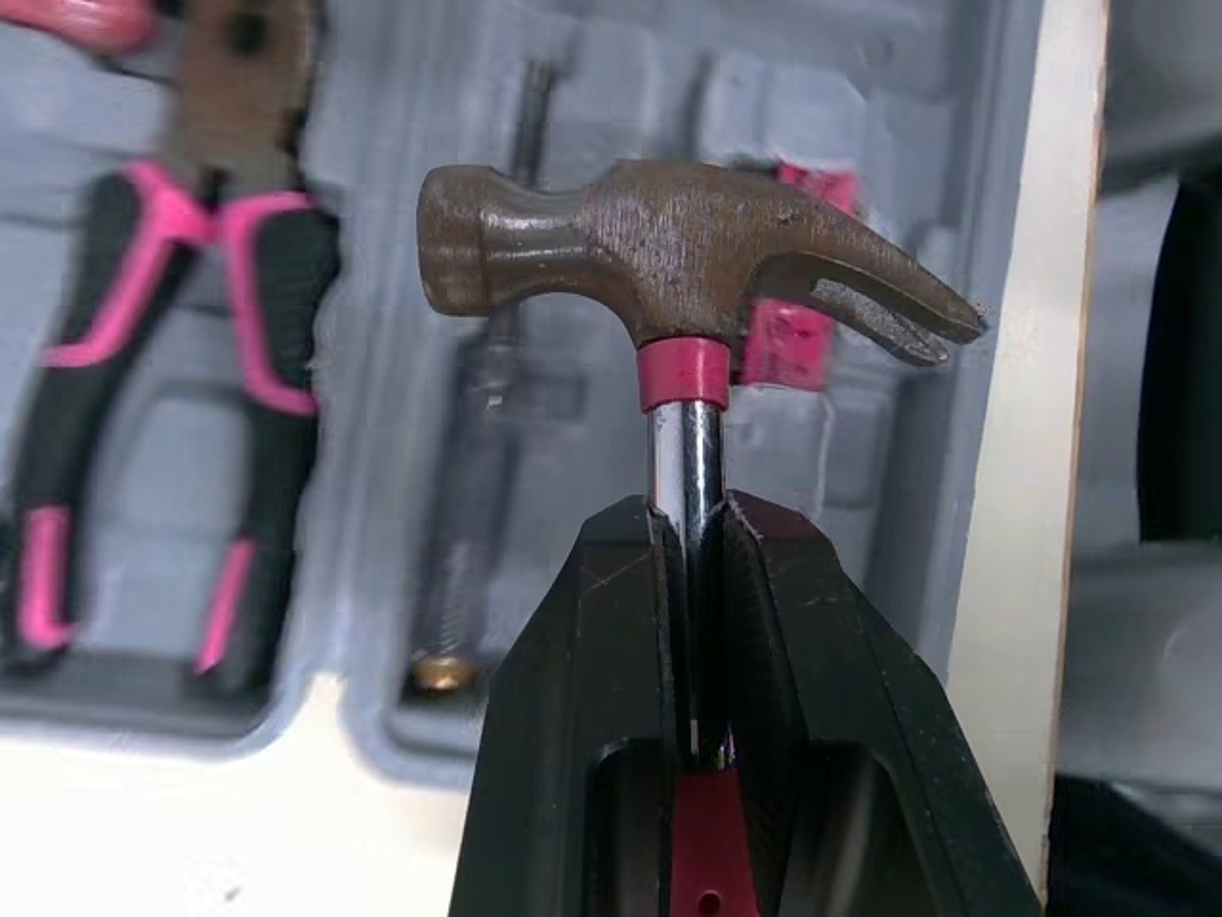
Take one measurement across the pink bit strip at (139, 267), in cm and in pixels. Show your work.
Real size ≈ 3.8 cm
Endpoints: (96, 364), (176, 186)
Apparent size = √((176 - 96)² + (364 - 186)²) = 195 px
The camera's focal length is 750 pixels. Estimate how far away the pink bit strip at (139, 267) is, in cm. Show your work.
Depth = focal length · real size / apparent size = 750 · 3.8 / 195 = 14.6 cm
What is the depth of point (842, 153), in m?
0.158
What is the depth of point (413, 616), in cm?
15.0
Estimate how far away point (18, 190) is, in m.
0.147
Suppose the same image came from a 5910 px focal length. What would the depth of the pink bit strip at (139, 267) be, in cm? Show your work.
Depth = focal length · real size / apparent size = 5910 · 3.8 / 195 = 115.2 cm
